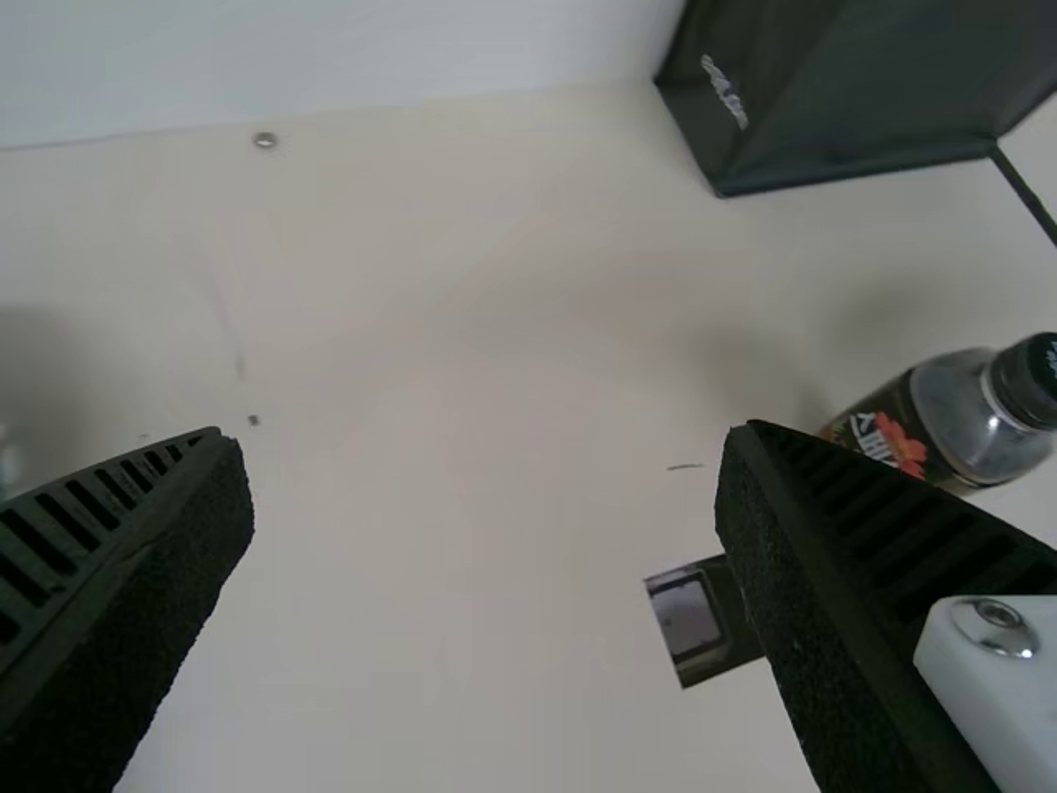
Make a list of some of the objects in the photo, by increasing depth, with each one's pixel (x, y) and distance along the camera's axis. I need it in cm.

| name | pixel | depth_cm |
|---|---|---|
| plastic bottle | [966, 420] | 29.0 |
| small black device | [699, 607] | 36.7 |
| black bag | [765, 94] | 42.2 |

